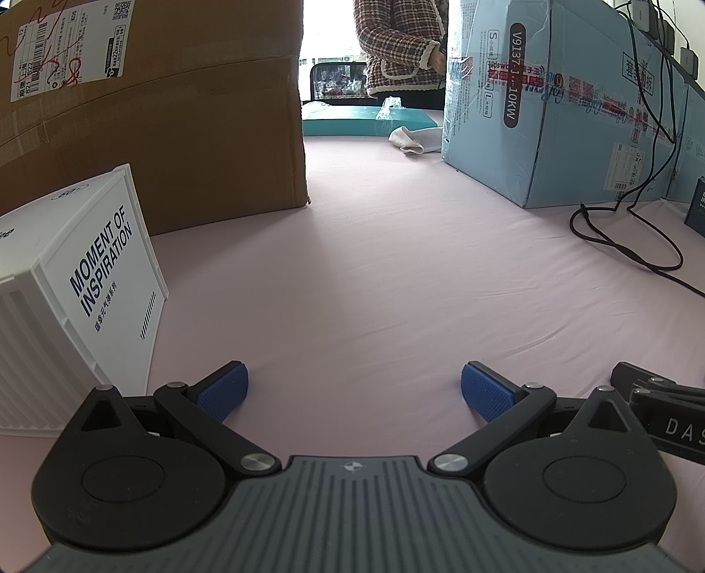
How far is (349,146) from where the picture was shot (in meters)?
0.494

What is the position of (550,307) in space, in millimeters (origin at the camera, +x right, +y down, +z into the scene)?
(132, 13, 193)

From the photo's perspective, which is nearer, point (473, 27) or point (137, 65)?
point (137, 65)

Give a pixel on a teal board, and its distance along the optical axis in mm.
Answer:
(366,121), 549 mm

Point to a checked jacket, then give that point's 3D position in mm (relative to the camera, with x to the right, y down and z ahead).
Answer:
(397, 44), at (120, -664, 714)

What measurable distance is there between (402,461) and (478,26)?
16.46 inches

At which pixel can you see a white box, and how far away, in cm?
[84,287], 9.5 cm

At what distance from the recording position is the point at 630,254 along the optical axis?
0.236 meters

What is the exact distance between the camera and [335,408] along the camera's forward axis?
0.141m

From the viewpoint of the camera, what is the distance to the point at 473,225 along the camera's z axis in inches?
11.09

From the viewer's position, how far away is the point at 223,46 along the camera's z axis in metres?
0.190

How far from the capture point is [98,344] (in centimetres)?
10.0

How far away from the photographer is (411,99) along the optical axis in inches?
35.69

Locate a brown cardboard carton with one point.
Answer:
(168, 115)

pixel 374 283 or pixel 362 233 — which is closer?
pixel 374 283

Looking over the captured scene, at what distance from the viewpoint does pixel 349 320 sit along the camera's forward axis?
0.186 meters

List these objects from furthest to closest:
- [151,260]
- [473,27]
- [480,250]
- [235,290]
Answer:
[473,27] → [480,250] → [235,290] → [151,260]

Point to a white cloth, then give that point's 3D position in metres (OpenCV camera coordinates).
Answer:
[408, 139], at (0.082, -0.224, 0.455)

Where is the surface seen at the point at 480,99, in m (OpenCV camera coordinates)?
(0.148, -0.221, 0.320)

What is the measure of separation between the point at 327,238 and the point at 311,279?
0.056m

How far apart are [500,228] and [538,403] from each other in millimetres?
232
